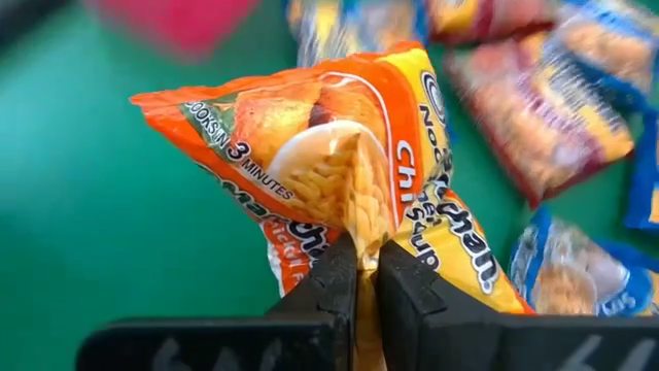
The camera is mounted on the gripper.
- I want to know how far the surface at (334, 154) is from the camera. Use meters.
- I'd say 0.095m.
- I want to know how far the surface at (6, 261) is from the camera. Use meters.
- I'd say 0.194m.
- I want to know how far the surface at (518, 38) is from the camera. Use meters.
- I'd say 0.297m.
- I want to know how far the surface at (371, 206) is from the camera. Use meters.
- I'd say 0.093m.
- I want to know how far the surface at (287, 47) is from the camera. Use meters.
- I'd say 0.288m.
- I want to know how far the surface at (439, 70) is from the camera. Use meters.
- I'd say 0.299m.
